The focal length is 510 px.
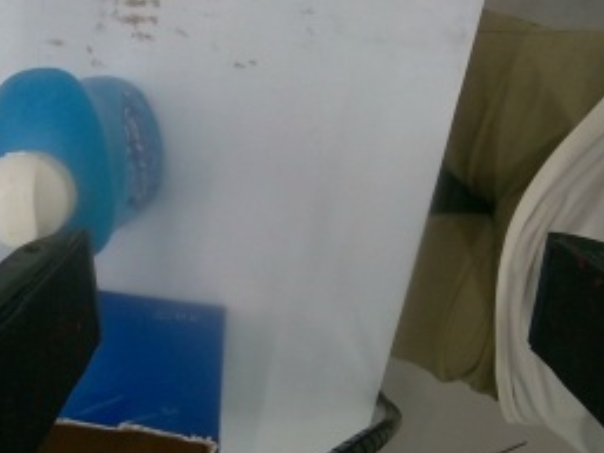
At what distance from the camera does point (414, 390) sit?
4.139 ft

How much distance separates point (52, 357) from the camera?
0.078m

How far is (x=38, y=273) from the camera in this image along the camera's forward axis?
0.076 meters

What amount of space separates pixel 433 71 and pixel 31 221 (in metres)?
0.306

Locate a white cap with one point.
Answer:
(27, 195)

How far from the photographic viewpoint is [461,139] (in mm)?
557

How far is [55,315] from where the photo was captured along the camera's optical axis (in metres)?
0.078

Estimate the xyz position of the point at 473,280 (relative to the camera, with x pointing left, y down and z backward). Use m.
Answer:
(-0.176, 0.056, -0.545)

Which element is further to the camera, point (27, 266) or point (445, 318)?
point (445, 318)

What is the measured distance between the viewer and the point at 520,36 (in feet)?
1.660

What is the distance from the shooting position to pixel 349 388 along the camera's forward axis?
435 millimetres

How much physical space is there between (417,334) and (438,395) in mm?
790

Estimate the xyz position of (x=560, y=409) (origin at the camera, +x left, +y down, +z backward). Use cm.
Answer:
(-24.7, 17.6, -51.1)

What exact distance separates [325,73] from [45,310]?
0.326 m

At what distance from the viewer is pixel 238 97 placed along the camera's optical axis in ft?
1.202

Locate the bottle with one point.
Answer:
(106,153)

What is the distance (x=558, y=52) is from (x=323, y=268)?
313mm

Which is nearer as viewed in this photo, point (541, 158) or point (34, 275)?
point (34, 275)

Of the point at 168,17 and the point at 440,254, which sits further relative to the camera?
the point at 440,254
